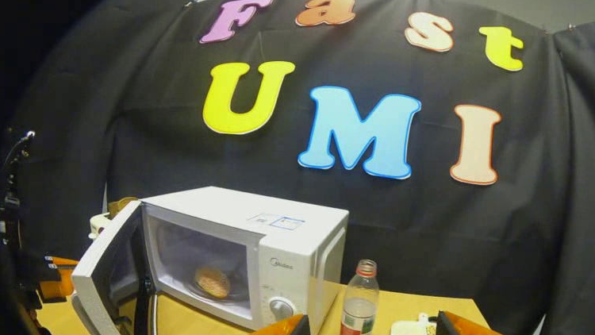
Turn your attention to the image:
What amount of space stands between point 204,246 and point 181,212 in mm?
314

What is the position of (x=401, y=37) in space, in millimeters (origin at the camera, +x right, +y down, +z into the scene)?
(340, -586, 812)

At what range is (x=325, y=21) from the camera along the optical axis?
89.4cm

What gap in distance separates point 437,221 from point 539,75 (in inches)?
31.11

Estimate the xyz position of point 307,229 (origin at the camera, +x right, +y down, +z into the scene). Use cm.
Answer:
(1.5, 11.6, 41.9)

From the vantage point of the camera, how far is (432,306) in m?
0.52

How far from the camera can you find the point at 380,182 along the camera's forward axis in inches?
29.46

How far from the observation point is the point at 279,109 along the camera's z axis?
0.88 m

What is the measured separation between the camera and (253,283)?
0.37 meters

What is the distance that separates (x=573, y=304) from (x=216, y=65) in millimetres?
1530

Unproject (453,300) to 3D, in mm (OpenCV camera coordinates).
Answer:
(432, 430, 538)

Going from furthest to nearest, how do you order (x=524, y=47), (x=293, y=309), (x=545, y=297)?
(x=524, y=47), (x=545, y=297), (x=293, y=309)

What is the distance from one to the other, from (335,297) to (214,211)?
0.40 metres

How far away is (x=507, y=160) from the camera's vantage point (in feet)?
2.03

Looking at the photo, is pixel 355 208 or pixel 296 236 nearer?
pixel 296 236

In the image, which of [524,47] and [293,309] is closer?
[293,309]

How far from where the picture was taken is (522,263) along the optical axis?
524mm

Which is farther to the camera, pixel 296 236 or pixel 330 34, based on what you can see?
pixel 330 34

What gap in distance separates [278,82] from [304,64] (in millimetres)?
116

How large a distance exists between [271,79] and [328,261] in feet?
2.46

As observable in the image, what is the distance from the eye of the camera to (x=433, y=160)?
707mm

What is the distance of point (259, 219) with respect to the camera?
0.45m

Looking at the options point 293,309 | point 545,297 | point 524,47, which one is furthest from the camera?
point 524,47
